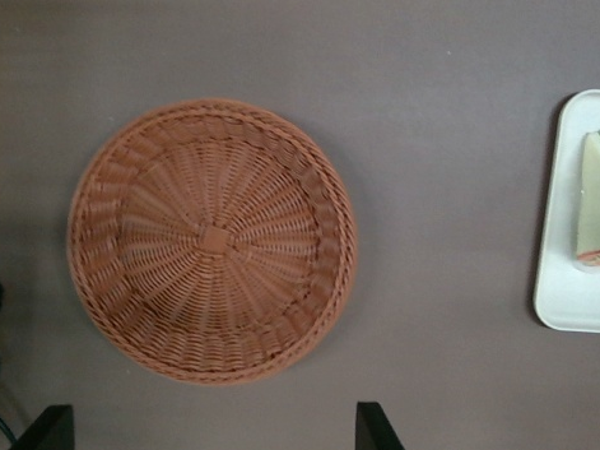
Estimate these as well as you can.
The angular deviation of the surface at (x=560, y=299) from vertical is 90°.
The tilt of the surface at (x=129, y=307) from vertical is 43°.
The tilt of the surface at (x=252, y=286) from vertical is 89°.
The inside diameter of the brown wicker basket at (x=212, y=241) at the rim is 27.5cm.
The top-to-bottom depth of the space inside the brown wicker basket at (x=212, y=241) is 4.4cm.
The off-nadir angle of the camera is 8°.
